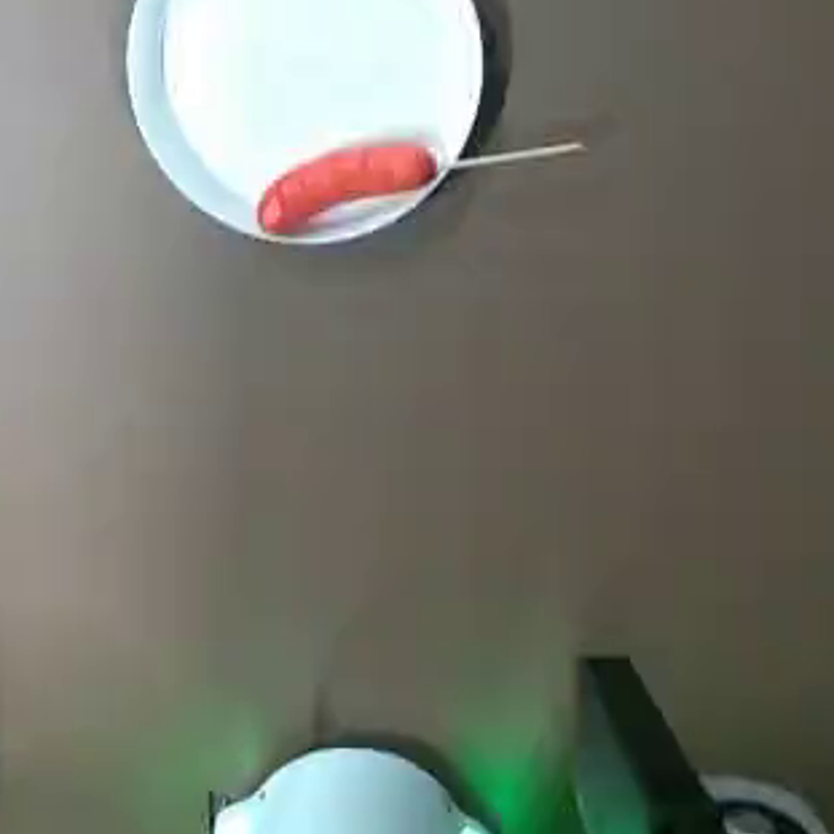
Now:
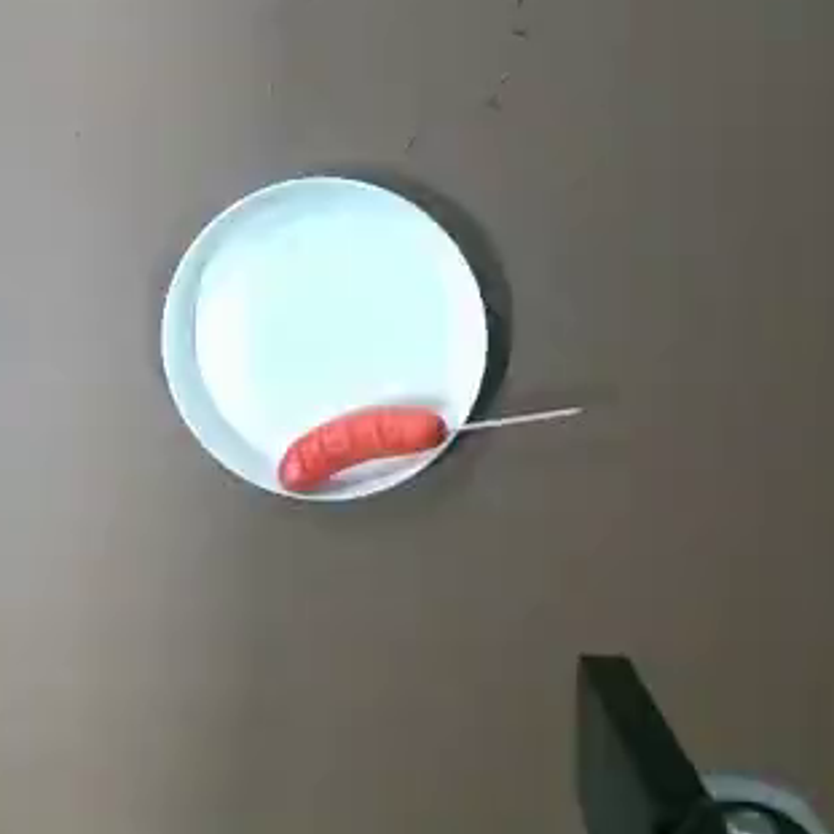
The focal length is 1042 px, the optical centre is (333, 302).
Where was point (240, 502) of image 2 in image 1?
[218, 246]
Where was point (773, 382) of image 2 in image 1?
[790, 112]
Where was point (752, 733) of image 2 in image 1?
[740, 473]
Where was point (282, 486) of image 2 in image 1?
[261, 228]
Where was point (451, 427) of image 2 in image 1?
[442, 165]
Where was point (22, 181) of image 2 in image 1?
out of view
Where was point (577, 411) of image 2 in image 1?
[577, 146]
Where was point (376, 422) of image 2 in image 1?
[361, 159]
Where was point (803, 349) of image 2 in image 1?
[825, 76]
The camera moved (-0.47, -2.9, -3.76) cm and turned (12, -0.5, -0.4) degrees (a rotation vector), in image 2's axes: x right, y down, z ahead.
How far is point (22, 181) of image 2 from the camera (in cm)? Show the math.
In image 1: out of view, so can't triangulate
Depth ≈ 60.6 cm
